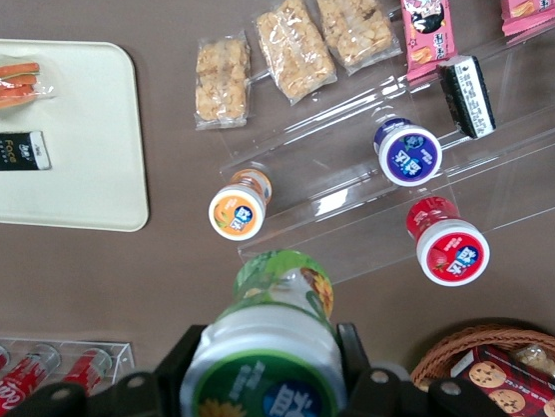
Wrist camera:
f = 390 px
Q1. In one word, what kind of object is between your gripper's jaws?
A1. Bottle

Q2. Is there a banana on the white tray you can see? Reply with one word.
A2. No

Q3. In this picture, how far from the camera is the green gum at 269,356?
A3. 116 mm

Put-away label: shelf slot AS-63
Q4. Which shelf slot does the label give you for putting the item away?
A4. The label says the item goes in shelf slot AS-63.

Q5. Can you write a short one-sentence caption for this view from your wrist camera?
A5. A robot gripper at a green-labelled container above a table of packaged snacks, small tubs and trays.

